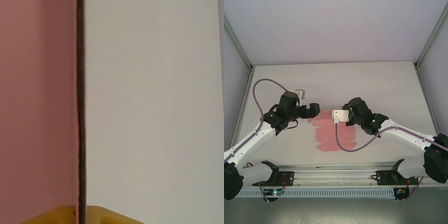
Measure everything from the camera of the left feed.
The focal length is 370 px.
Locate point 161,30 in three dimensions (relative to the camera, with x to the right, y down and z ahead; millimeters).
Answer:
(55, -92, 413)

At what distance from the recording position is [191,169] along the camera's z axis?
1.530ft

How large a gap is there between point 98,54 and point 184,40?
0.537ft

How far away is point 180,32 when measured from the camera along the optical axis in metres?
0.45

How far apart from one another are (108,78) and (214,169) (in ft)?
0.81

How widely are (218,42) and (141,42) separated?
0.19 metres

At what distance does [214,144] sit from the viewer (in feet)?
1.69

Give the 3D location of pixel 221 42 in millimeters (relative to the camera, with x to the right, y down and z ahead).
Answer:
(160, -102, 548)

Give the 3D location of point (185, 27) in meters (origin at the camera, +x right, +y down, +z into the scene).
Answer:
(0.089, -0.104, 0.456)

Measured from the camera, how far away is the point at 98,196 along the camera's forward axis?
1.087ft

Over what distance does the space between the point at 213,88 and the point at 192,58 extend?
68 mm

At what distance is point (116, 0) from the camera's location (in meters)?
0.35

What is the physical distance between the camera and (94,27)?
324 mm

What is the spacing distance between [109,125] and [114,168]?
0.04 meters

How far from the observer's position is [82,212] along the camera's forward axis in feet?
0.28

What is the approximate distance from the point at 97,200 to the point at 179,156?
0.487ft

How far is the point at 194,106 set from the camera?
0.47 meters

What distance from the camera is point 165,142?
42.0 centimetres
